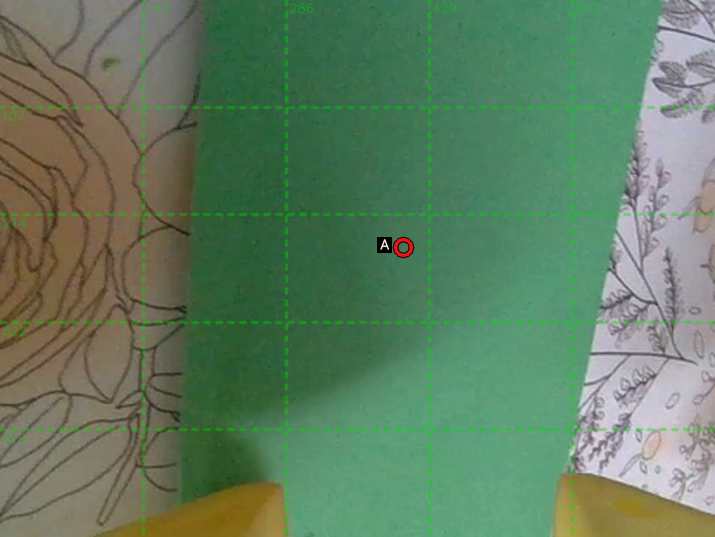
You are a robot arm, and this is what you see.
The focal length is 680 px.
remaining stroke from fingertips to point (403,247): 1.2 inches
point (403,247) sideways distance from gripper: 0.1 inches to the left
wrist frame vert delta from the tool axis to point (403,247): 1.1 inches up
